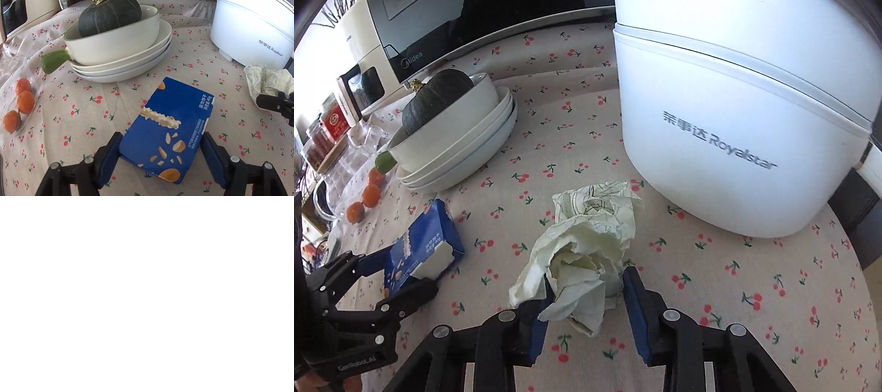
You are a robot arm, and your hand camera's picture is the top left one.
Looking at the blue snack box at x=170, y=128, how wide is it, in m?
0.06
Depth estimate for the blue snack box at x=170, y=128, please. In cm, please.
10
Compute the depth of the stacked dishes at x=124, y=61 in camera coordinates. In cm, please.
13
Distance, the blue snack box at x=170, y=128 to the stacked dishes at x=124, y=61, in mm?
87
